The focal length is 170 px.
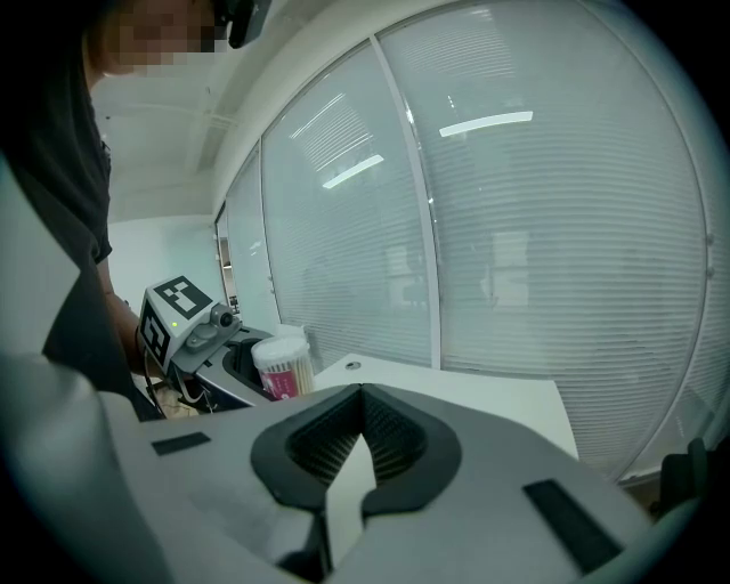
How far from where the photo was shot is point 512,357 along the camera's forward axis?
1.377ft

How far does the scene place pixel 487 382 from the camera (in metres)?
0.42

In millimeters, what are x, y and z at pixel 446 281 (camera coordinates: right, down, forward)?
(250, -36, 508)

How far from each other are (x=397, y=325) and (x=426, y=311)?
4.87 inches

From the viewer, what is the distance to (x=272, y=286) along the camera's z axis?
3.597ft

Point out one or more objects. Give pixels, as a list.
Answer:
- container [285,368]

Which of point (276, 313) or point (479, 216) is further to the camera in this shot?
point (276, 313)

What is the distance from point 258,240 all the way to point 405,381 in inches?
51.13

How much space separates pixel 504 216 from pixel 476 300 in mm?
256

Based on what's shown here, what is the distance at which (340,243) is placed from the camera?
2.305 feet

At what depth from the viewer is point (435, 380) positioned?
0.49 m

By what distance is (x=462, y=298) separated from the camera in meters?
0.49

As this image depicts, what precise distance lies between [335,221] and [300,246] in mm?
275

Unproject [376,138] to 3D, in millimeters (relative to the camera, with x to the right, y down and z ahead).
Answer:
(40, -573, 513)

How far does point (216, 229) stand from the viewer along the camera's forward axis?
82.40 inches

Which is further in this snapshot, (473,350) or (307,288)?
(307,288)

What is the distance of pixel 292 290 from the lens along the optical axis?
0.97 meters

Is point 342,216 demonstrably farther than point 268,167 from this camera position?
No
